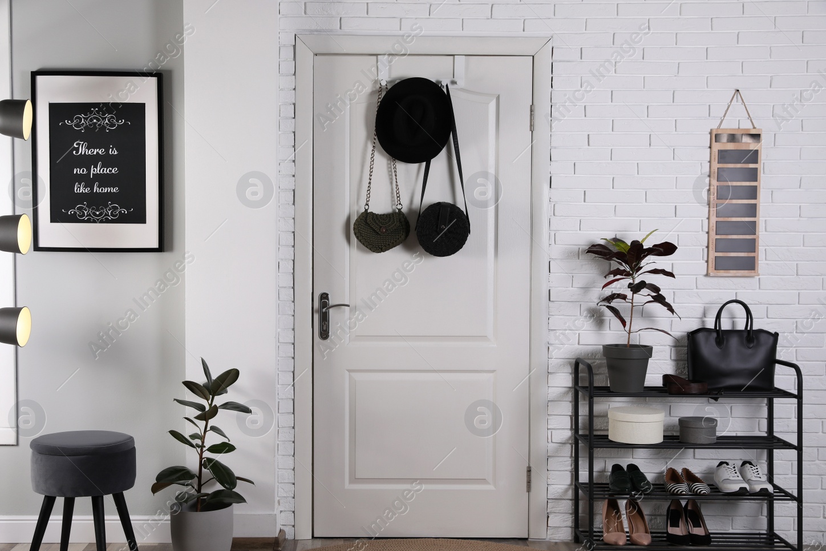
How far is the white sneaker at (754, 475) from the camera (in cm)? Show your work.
Opposite edges: (744, 460), (766, 493)
Actual size across the line of sight ≈ 16.2 cm
Size in the image = √((766 − 744)² + (493 − 460)²) = 40 px
Focal length ≈ 660 px
Depth = focal length × actual size / size in the image = 660 × 16.2 / 40 = 267.3 cm
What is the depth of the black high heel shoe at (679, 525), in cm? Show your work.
Opposite edges: (677, 499), (678, 545)
Actual size across the line of sight ≈ 18.7 cm
Size in the image = √((678 − 677)² + (545 − 499)²) = 46 px
Depth = focal length × actual size / size in the image = 660 × 18.7 / 46 = 268.3 cm
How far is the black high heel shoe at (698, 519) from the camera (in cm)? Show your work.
Opposite edges: (692, 499), (701, 545)
Actual size across the line of sight ≈ 19.3 cm
Size in the image = √((701 − 692)² + (545 − 499)²) = 47 px
Depth = focal length × actual size / size in the image = 660 × 19.3 / 47 = 271.0 cm
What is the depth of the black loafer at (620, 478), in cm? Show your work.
Opposite edges: (618, 463), (618, 493)
Actual size across the line of sight ≈ 12.1 cm
Size in the image = 493 − 463 = 30 px
Depth = focal length × actual size / size in the image = 660 × 12.1 / 30 = 266.2 cm
